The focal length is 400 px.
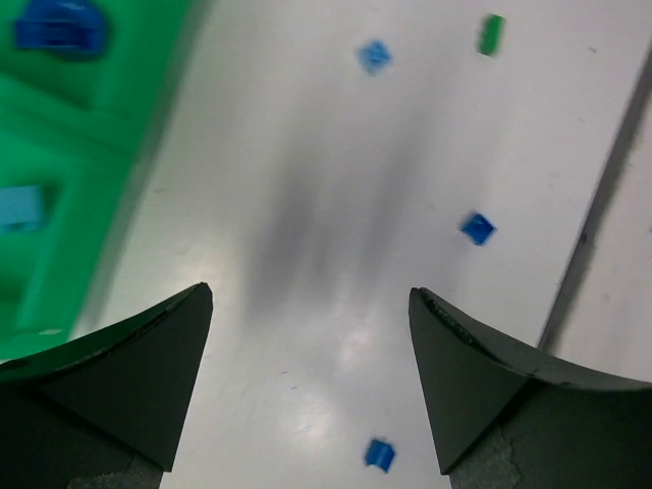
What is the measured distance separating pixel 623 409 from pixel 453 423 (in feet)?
0.20

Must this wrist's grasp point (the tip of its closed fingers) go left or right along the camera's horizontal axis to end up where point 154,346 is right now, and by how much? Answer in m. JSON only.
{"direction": "left", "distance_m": 0.038}

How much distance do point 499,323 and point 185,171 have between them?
0.24 meters

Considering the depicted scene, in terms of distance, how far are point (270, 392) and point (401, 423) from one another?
0.09m

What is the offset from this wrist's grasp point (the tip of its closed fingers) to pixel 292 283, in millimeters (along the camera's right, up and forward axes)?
(-15, -6, 114)

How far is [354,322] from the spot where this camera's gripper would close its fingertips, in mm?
127

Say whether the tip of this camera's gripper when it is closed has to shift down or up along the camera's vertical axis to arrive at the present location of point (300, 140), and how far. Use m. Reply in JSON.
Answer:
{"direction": "up", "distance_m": 0.088}

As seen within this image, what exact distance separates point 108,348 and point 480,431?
82 mm

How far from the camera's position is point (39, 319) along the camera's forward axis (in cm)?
20.8

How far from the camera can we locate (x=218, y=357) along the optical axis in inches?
10.24

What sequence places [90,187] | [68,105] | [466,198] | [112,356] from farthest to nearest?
[466,198] > [90,187] > [68,105] > [112,356]

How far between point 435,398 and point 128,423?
0.08 m

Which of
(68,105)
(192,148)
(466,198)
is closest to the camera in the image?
(68,105)

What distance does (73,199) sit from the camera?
20.6cm

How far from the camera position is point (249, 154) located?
25.8 centimetres

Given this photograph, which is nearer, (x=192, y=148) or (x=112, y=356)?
(x=112, y=356)

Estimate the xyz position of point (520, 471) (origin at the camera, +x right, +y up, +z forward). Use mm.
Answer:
(35, -40, 70)

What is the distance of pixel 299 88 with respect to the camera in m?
0.26

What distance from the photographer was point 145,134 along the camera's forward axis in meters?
0.25

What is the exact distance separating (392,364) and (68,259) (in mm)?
207

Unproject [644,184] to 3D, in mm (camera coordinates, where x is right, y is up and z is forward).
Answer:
(230, 45, 284)

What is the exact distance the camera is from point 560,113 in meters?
0.28

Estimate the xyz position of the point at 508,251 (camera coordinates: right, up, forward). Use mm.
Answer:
(130, -3, 280)

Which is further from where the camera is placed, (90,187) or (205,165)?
(205,165)

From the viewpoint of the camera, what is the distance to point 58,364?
75 mm

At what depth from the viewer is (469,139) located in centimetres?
27.3

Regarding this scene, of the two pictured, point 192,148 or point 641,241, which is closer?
point 192,148
